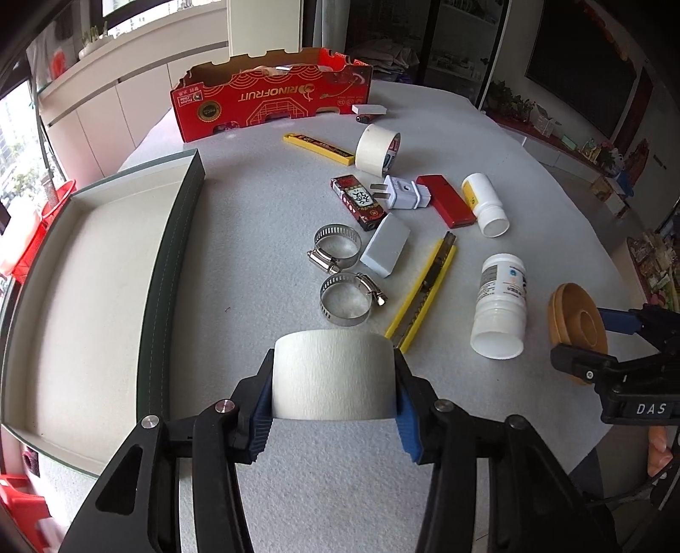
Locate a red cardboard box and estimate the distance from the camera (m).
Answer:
(272, 98), 0.285 m

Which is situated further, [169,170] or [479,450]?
[169,170]

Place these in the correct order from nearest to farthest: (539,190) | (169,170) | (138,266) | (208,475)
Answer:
(208,475) < (138,266) < (169,170) < (539,190)

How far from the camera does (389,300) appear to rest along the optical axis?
178mm

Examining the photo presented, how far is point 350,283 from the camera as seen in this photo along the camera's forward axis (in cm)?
18.3

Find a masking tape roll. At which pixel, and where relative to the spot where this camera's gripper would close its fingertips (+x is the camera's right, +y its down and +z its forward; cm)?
[376,149], offset (4.0, -16.6, 8.5)

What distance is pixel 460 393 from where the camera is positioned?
14.6cm

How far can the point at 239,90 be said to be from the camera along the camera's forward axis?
0.26 metres

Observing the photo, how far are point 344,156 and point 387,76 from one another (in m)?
0.94

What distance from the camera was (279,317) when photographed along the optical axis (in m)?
0.17

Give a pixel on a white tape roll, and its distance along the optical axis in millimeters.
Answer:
[336,383], 80 millimeters

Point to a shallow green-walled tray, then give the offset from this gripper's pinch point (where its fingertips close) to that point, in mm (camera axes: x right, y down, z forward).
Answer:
(170, 264), offset (-118, -54, 32)

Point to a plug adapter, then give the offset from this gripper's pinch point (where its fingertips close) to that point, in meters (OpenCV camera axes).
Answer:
(402,192), offset (0.061, -0.122, 0.084)

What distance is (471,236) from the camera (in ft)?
0.72

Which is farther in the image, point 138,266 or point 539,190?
point 539,190

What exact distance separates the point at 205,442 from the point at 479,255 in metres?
0.24

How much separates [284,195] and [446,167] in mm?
205

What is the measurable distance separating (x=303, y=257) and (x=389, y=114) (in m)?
0.34

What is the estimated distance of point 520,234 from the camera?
231 millimetres

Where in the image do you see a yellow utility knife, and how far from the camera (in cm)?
[425, 289], 17.8 cm

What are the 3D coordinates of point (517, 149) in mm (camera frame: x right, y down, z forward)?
(371, -284, 371)

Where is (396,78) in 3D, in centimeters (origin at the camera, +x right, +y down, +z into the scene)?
(26.3, -88.4, 79.7)

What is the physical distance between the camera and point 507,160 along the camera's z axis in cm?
32.8
